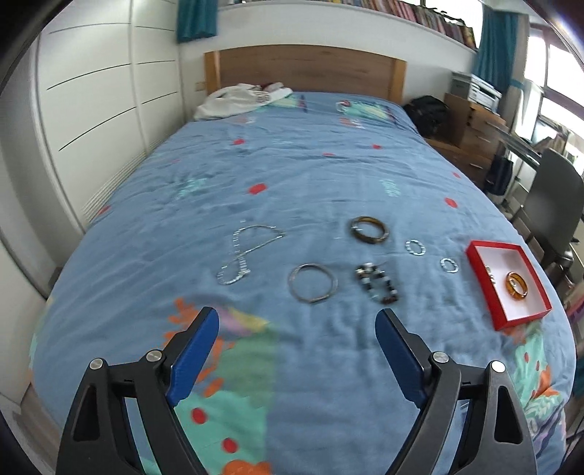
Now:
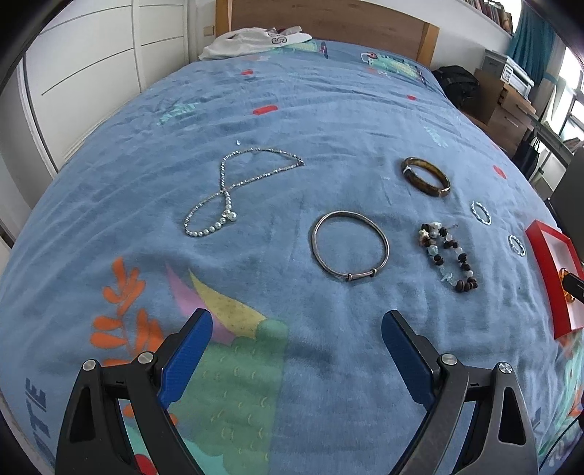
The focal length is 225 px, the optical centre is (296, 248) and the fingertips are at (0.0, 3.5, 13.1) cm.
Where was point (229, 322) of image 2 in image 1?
[249, 326]
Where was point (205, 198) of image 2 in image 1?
[228, 262]
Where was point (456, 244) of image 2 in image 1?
[384, 275]
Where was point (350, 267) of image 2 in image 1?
[312, 295]
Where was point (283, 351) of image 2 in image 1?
[277, 338]
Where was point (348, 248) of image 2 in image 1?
[311, 285]
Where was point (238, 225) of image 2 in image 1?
[248, 277]
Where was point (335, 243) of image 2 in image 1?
[303, 283]
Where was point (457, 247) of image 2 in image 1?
[385, 276]
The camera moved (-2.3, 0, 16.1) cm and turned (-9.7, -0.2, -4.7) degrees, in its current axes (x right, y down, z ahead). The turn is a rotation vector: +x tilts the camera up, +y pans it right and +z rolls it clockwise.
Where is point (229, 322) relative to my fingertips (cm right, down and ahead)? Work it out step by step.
Same point in image 1: (249, 326)
Lens distortion: too large to triangulate
Depth: about 14.5 cm
Right of the camera: about -4.7 cm
Down from the camera: about 5.1 cm
Offset = (right, down, depth) - fingertips = (-4.7, 5.1, 14.5) - (0.0, 3.5, 13.1) = (-4.7, 1.6, 1.4) cm
Is that point where the fingertips would close? no
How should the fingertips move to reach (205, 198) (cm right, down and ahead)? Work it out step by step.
Same point in image 1: (228, 262)
Lens distortion: too large to triangulate
Depth: about 20.4 cm
Right of the camera: about -8.9 cm
Down from the camera: about -4.9 cm
Offset = (right, down, depth) - fingertips = (-8.9, -4.9, 20.4) - (0.0, 3.5, 13.1) = (-8.9, -8.4, 7.3) cm
Is that point where the fingertips would close? no
